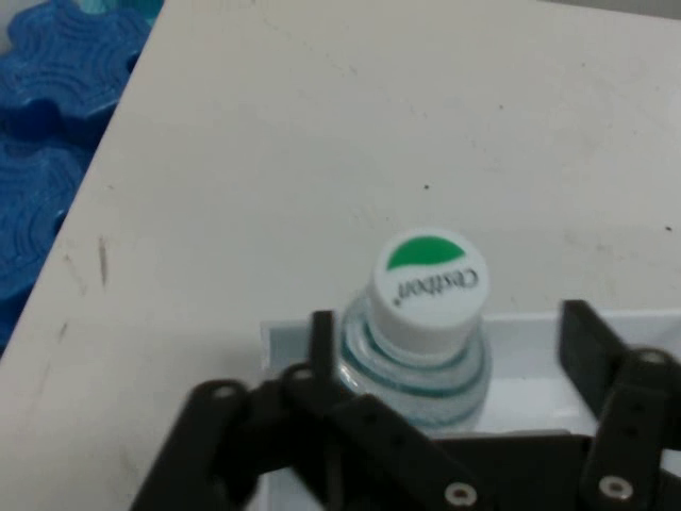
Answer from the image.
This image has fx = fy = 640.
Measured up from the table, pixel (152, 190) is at 0.0 cm.
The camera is 33.6 cm above the table.
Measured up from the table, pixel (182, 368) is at 0.0 cm.
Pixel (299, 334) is 7.8 cm above the table.
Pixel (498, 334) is 6.4 cm above the table.
